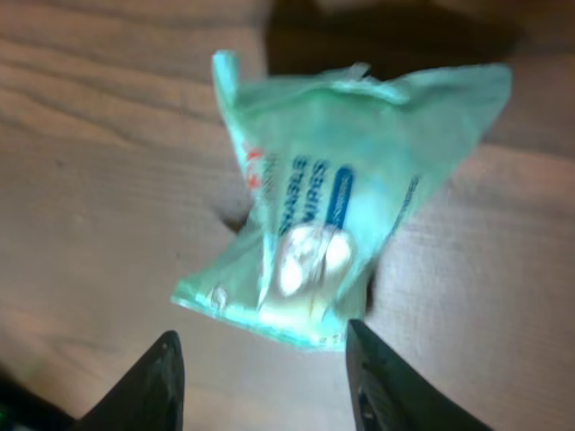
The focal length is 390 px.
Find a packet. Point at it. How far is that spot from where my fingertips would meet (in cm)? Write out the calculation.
Where the fingertips would meet: at (252, 356), depth ~ 9.5 cm
Packet: at (353, 143), depth ~ 10.7 cm
Ahead = object depth - fingertip depth = 10.7 - 9.5 = 1.2 cm
Right of the fingertips ~ 2.8 cm
Down from the fingertips ~ -5.4 cm
Distance = sqrt(ahead**2 + right**2 + down**2) = sqrt(1.2**2 + 2.8**2 + (-5.4)**2) = 6.2 cm
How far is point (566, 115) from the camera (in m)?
0.104
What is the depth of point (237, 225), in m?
0.178
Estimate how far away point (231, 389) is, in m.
0.263
